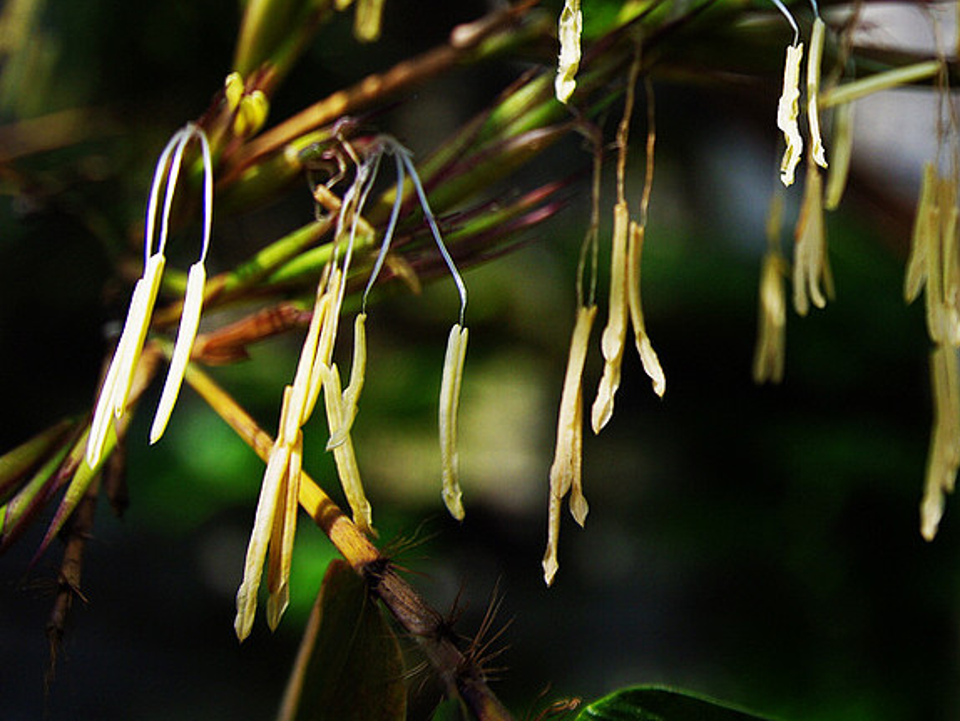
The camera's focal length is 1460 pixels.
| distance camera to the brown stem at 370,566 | 5 cm |
